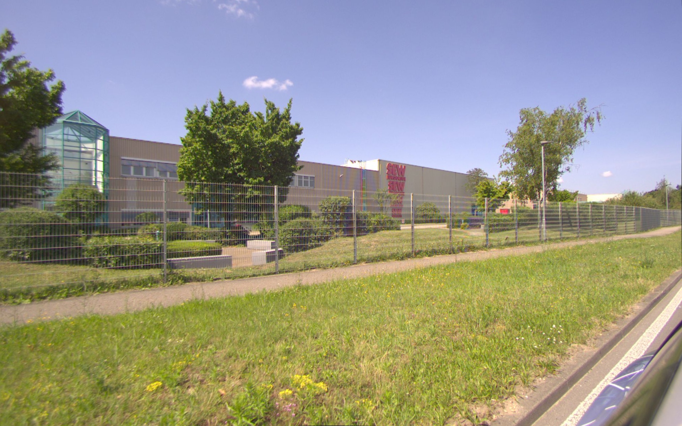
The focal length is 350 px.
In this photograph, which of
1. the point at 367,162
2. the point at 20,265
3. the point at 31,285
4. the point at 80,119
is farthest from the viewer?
the point at 367,162

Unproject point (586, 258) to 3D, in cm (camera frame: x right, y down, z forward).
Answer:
(740, 142, 1043)

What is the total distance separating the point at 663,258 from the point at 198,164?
19.5m

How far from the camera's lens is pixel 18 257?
7364mm

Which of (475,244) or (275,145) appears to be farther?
(275,145)

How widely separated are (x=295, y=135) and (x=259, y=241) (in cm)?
659

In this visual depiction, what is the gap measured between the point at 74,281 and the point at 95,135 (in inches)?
1544

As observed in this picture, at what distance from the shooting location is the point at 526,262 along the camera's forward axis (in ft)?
31.0

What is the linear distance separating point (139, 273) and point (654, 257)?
14.3m

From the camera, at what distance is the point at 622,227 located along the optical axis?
25.3 m

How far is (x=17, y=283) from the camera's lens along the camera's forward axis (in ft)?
20.2

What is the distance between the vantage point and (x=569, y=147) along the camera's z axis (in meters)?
21.1

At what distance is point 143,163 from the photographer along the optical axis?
129ft

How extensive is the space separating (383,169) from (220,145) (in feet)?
168

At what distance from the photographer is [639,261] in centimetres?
936

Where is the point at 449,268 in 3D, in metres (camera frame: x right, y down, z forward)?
(2.67, 1.34, 8.30)

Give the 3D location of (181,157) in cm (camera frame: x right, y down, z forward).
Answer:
(-914, -295, 2080)

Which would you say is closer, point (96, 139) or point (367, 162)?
point (96, 139)

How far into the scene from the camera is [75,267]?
7.68 meters

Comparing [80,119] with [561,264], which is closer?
[561,264]

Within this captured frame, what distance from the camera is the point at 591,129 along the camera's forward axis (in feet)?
74.8

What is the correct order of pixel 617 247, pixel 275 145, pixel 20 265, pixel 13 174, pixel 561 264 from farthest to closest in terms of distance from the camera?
pixel 275 145 → pixel 13 174 → pixel 617 247 → pixel 561 264 → pixel 20 265

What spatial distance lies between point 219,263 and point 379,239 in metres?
5.59
